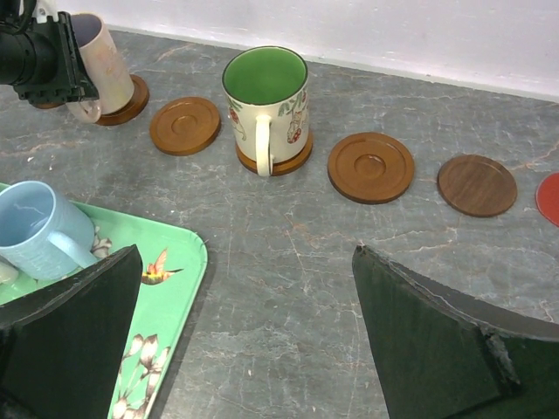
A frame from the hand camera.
* **sideways alignment to the wooden coaster located at (476, 183):** right by 28.2 cm
* **distance from fingertips to the light blue cup located at (51, 253):** 36.5 cm
* **gripper advance to level with the wooden coaster located at (476, 183):** 23.7 cm
